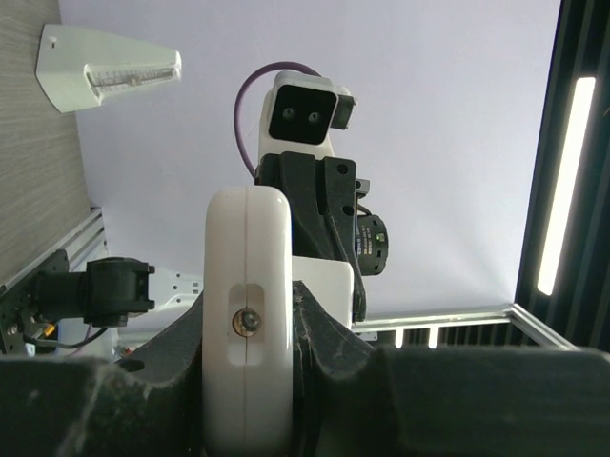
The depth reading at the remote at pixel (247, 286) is 3.1 inches.
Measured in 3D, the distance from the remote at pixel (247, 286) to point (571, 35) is 112.0 inches.
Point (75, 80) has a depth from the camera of 22.7 inches.
